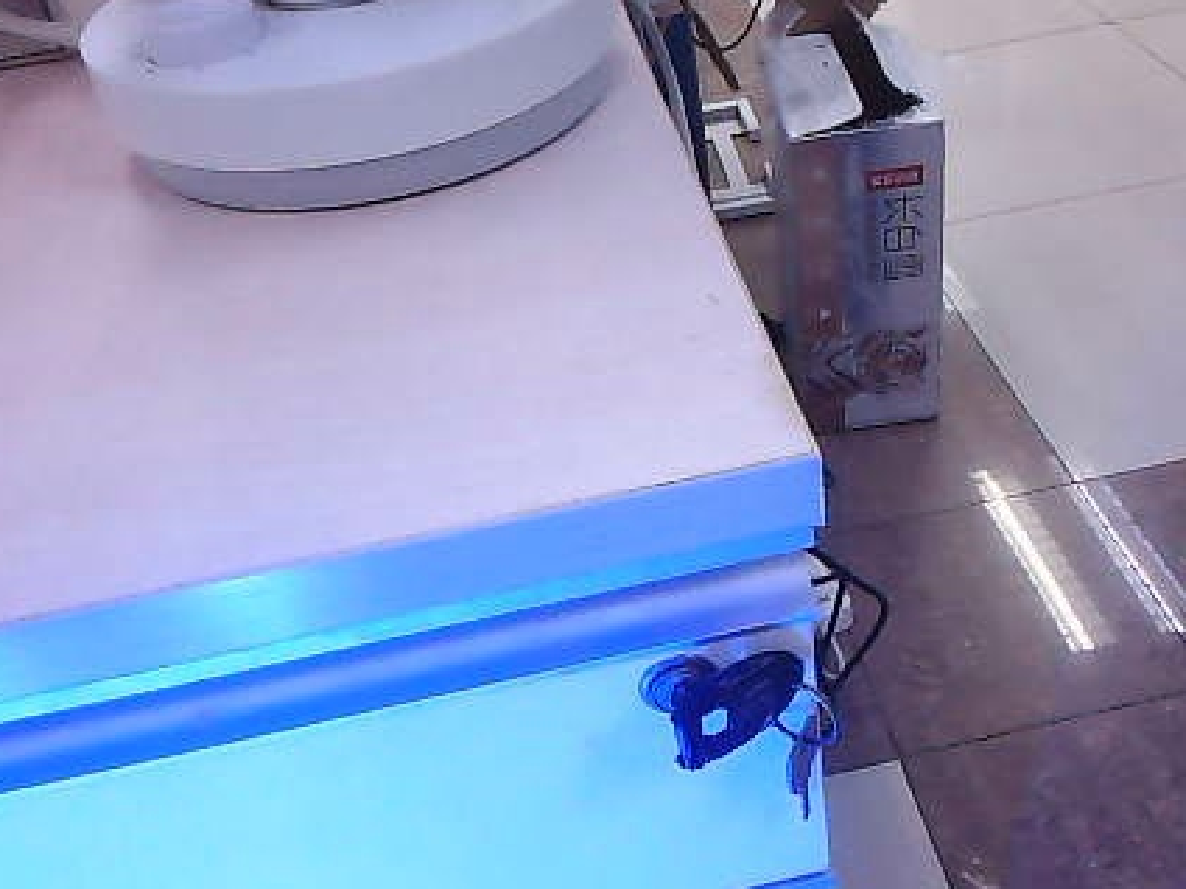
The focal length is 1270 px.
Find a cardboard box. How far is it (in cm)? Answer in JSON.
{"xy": [854, 132], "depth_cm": 132.1}
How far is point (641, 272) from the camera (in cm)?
40.6
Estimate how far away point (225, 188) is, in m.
0.460
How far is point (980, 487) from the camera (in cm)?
144.5
